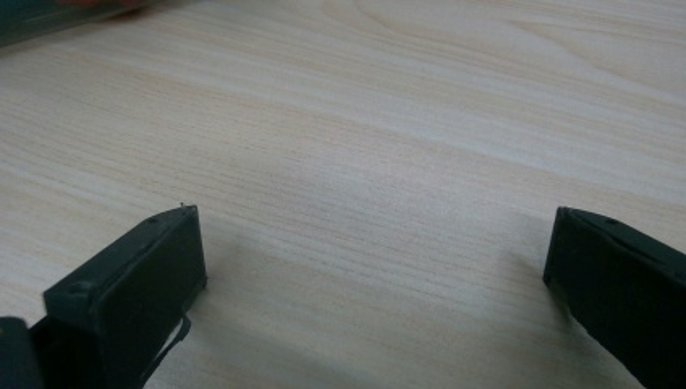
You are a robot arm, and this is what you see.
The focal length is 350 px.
Can you estimate how far point 97,135 is from point 481,281? In m, please. Tell me briefly. Roughly 0.132 meters.
Along the viewing direction, how far away is point 474,166? In m, please. Tell me briefly. Depth: 0.114 meters.
Give an estimate of the distance between point 474,166 and point 403,339. In m, please. Tell me briefly. My estimate is 0.059 meters.
As seen in the photo, which lies farther from the camera: point 403,339 or point 97,135? Tell me briefly. Point 97,135, by depth.
